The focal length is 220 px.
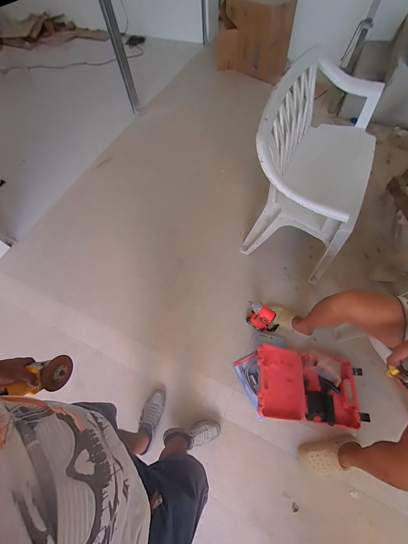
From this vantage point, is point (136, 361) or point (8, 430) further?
point (136, 361)

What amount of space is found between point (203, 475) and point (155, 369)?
0.671m

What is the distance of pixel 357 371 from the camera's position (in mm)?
1101

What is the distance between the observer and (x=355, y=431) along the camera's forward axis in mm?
1014

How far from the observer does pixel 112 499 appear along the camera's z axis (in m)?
0.276

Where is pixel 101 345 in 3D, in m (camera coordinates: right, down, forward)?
(-0.620, 0.447, 1.314)

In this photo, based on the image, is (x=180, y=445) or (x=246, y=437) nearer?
(x=180, y=445)

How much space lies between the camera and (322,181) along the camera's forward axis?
1.267 m

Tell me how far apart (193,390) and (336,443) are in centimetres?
68.4

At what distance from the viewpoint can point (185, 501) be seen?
472 millimetres

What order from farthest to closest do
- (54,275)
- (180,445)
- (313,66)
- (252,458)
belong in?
(54,275)
(313,66)
(252,458)
(180,445)

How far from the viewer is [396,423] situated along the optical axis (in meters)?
0.938

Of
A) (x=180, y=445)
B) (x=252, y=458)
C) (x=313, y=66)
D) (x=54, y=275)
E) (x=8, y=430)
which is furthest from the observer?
(x=54, y=275)

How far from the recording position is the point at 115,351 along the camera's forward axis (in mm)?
1295

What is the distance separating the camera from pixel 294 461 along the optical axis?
1.004 meters

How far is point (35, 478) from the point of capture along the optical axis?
21.4 centimetres

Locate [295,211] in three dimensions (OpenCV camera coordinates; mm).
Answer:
(454, -300, 1081)

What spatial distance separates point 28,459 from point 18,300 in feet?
5.639

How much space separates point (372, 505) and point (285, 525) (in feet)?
1.225

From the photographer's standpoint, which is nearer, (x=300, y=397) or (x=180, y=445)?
(x=180, y=445)

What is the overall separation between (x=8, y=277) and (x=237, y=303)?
1.643 meters

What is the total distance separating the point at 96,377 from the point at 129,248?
0.973m

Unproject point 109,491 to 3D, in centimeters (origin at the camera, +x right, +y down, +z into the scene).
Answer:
(-12.1, 28.0, 27.6)
